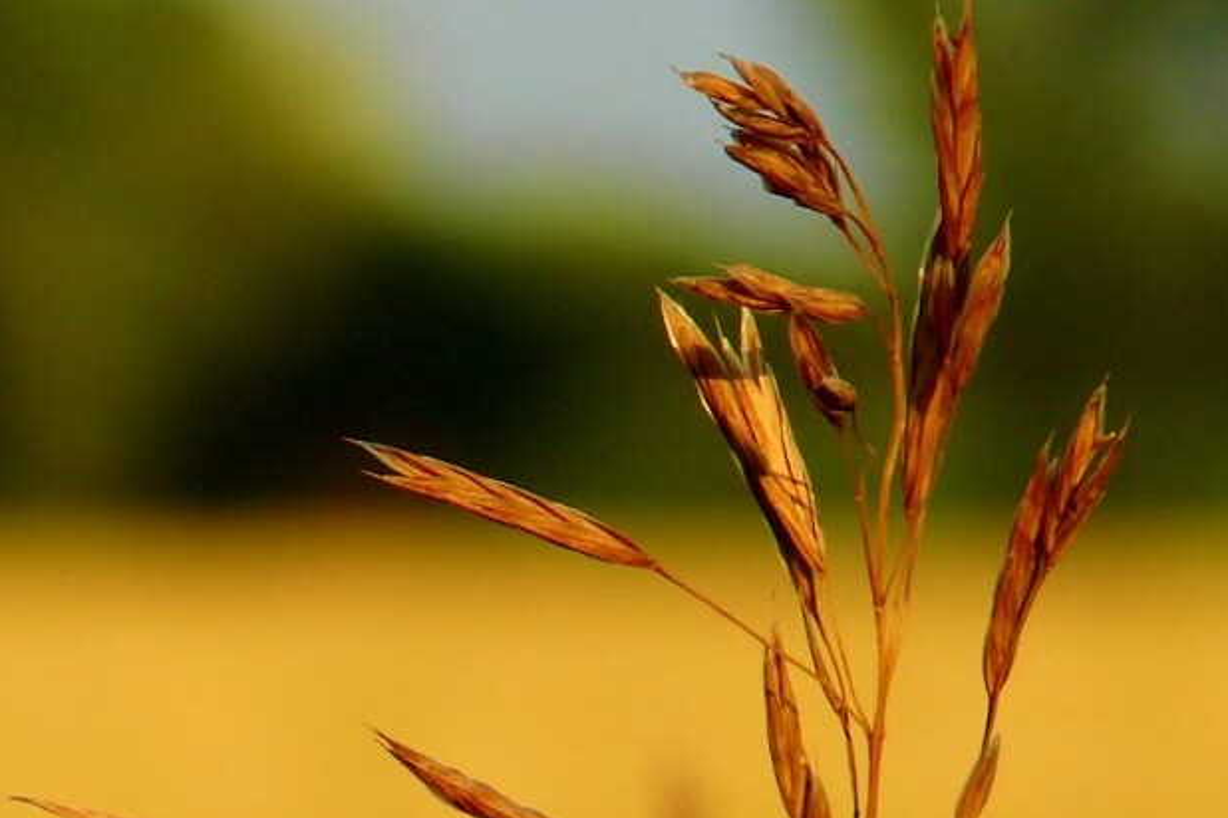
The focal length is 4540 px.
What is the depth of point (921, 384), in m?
0.215
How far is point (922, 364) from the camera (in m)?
0.215
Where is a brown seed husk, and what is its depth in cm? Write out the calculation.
Pixel: (507, 507)
Edge pixels: (354, 445), (660, 564)
Apparent size = sqrt((660 - 354)^2 + (564 - 445)^2) = 328 px
True size ≈ 1.6 cm
Depth = focal length * true size / apparent size = 4540 * 1.6 / 328 = 22.1 cm
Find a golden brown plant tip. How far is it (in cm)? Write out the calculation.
Pixel: (1046, 533)
Edge pixels: (982, 683), (1101, 388)
Apparent size = sqrt((1101 - 982)^2 + (683 - 388)^2) = 318 px
True size ≈ 1.5 cm
Depth = focal length * true size / apparent size = 4540 * 1.5 / 318 = 21.4 cm
